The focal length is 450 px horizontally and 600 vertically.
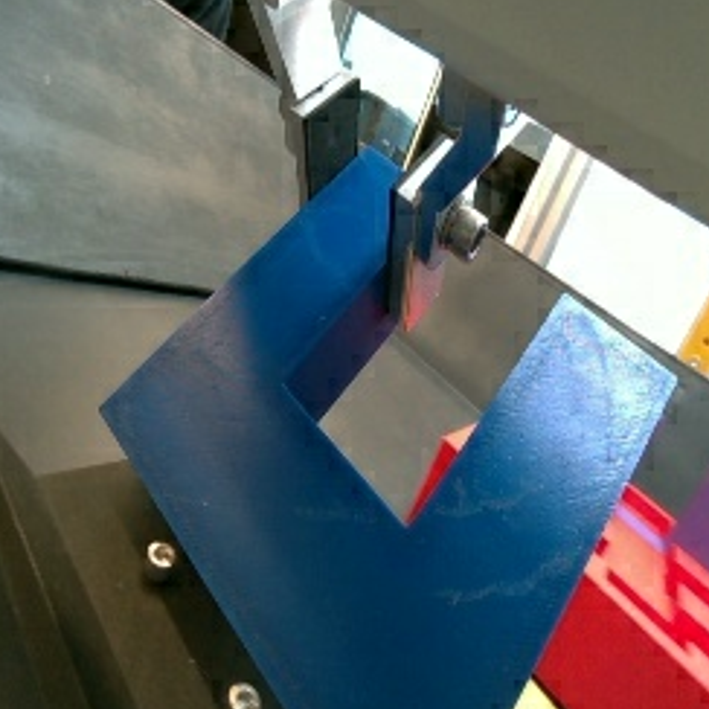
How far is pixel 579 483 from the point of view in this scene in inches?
3.88

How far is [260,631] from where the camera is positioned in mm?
87

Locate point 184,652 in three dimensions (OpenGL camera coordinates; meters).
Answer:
(-0.056, -0.073, -0.146)

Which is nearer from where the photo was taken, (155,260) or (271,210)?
(155,260)

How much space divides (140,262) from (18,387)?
145 mm

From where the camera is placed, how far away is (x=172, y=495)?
0.10 m

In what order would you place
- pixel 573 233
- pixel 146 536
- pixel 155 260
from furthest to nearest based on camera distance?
pixel 573 233 → pixel 155 260 → pixel 146 536

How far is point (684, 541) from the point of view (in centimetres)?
33.9

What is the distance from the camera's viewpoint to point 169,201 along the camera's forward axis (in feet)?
1.20

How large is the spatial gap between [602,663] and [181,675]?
195 millimetres

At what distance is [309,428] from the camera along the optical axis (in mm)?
106

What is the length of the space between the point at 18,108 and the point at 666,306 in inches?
25.89

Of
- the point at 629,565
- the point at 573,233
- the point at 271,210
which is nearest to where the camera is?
the point at 629,565

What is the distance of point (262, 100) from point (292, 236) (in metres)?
0.42

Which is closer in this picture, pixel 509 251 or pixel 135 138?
pixel 135 138

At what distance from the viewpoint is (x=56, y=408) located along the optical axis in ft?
0.68

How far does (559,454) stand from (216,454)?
0.08 metres

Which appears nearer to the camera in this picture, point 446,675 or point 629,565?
point 446,675

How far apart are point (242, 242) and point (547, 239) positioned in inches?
15.58

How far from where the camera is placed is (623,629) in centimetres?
21.6

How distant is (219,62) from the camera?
1.486 feet

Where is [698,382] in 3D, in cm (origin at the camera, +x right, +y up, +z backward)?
(35.1, -2.1, -46.7)

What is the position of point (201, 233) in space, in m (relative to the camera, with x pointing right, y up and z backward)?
(-0.133, 0.079, -0.390)
